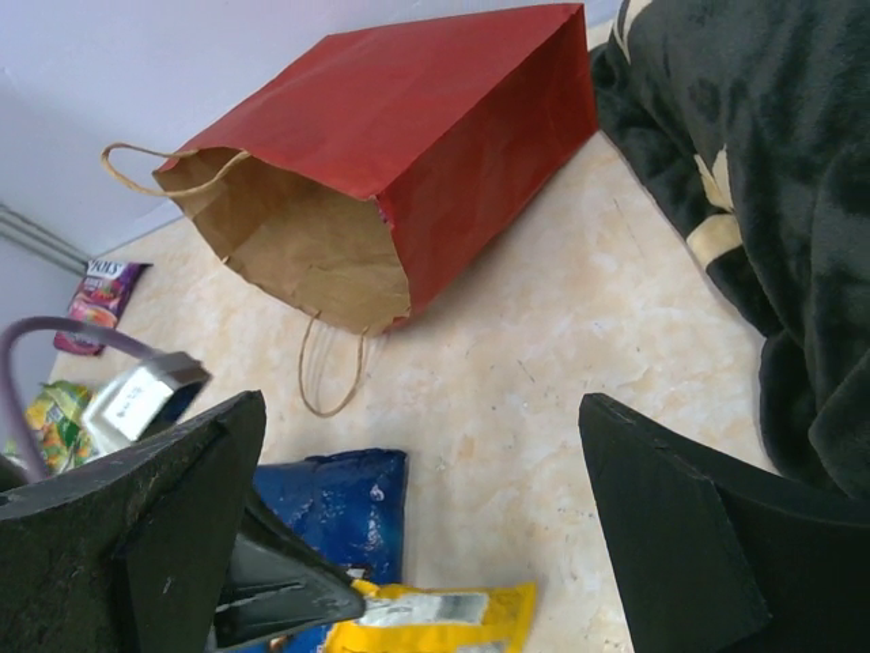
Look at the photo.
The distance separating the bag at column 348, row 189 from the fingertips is 8.0 inches.
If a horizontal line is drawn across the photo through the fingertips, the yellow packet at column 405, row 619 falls below it.
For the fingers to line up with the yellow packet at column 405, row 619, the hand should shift 0.5 inches left.
